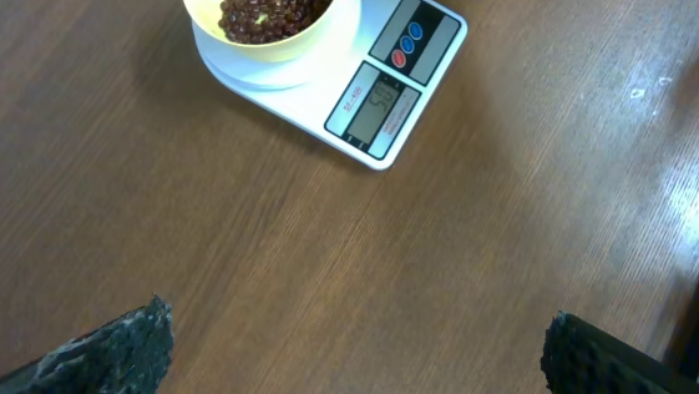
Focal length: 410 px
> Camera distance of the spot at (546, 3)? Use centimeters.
~35.2 cm
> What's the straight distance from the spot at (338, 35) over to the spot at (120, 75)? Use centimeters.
~21.3 cm
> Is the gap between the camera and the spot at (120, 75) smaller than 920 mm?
yes
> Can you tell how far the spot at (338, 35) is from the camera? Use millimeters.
~324 mm
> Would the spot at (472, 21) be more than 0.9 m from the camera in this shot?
no
